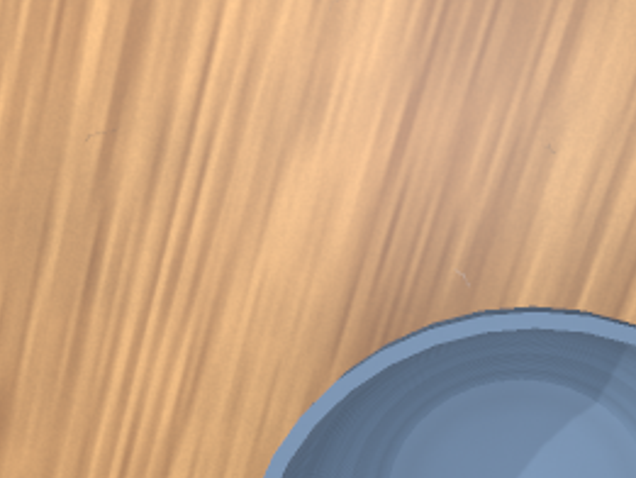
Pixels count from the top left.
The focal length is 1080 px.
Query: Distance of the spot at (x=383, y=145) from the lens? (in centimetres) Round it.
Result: Looks like 22 cm.
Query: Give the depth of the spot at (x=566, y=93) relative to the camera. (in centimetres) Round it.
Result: It's about 21 cm away.
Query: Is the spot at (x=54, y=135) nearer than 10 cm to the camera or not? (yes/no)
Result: no
